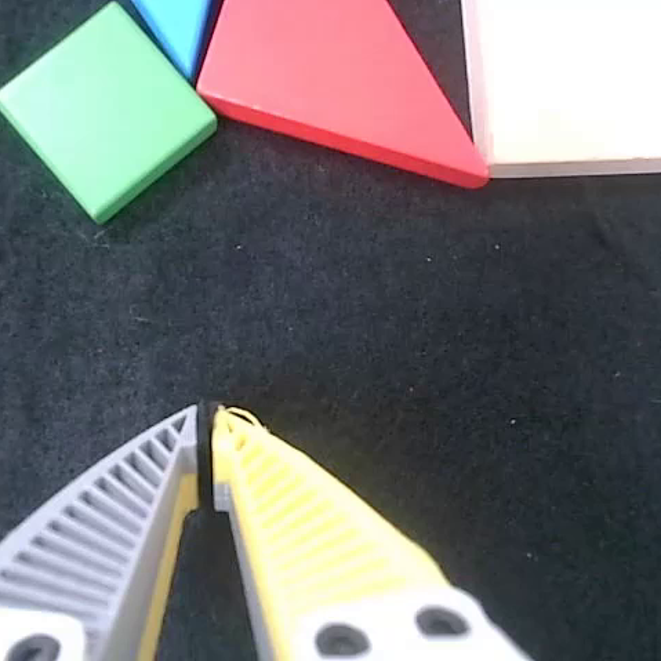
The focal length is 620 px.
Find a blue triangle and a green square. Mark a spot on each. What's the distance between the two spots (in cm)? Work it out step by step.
Blue triangle: at (177, 24), depth ≈ 13.4 cm
Green square: at (106, 109), depth ≈ 13.1 cm
Gap across the image ≈ 2.4 cm
Depth gap = 13.4 - 13.1 = 0.3 cm
Straight-line distance = √(gap across the image² + depth gap²) = √(2.4² + 0.3²) = 2.4 cm
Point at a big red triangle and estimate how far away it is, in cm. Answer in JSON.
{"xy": [342, 73], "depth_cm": 13.4}
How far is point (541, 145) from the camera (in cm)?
13.4
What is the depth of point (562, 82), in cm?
13.7
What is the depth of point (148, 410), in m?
0.132
